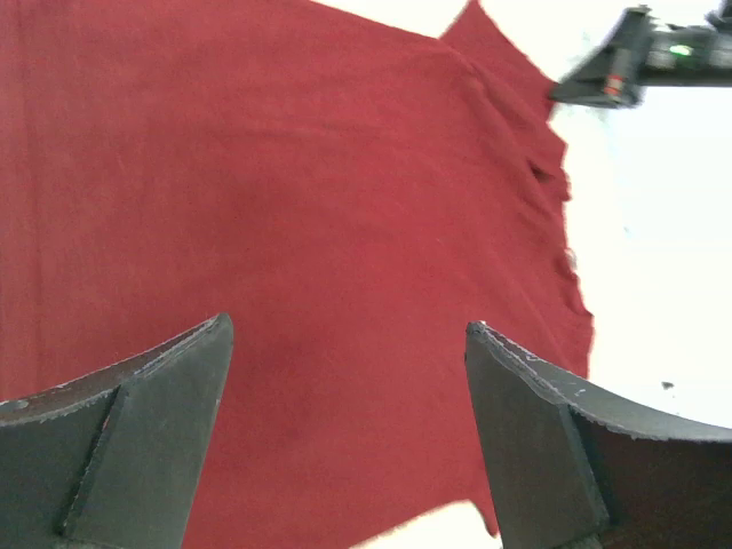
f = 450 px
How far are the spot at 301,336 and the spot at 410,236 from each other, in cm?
Around 14.8 cm.
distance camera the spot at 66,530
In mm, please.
Depth: 73 mm.
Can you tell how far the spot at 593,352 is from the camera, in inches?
I'd estimate 24.0 in.
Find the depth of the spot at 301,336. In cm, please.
It's about 35.7 cm away.
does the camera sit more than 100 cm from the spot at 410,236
no
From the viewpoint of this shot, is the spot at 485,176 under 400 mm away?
no
